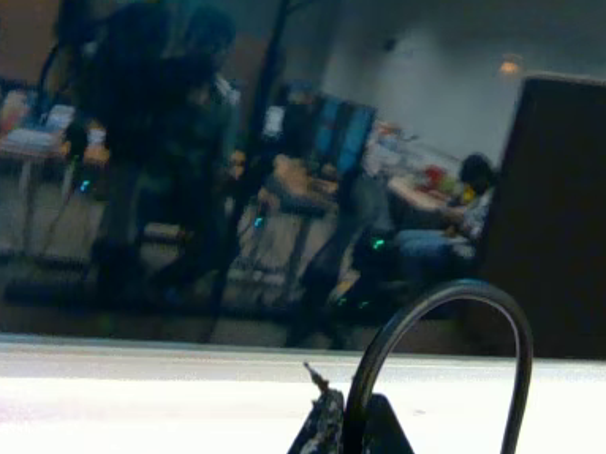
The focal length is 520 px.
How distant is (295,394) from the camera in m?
0.408

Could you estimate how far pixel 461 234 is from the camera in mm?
451

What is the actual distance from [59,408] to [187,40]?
10.15 inches

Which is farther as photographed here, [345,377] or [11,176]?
[345,377]

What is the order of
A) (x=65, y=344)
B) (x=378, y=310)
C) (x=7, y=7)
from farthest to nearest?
(x=378, y=310) > (x=65, y=344) > (x=7, y=7)

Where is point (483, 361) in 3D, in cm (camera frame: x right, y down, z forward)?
(18.2, 13.5, 49.7)

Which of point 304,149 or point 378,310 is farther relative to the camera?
point 378,310

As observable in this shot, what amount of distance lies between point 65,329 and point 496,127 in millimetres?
370

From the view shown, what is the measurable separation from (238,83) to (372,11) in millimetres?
109

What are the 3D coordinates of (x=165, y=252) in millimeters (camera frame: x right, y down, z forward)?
(-99, 19, 389)

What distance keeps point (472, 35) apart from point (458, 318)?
0.837ft

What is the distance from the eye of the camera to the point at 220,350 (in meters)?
0.417

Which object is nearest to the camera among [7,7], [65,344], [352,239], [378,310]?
[7,7]

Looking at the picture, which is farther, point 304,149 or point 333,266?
point 333,266

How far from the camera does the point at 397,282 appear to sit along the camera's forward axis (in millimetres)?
450

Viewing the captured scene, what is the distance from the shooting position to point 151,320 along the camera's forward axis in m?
0.402

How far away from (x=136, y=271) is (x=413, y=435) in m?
0.273

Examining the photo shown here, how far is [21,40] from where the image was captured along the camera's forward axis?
1.068 ft

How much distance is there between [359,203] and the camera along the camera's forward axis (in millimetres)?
417

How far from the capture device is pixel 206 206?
387 mm

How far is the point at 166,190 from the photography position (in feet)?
1.235

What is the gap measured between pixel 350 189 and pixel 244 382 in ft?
0.560

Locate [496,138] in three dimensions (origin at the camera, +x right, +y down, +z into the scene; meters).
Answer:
(0.166, -0.076, 0.426)
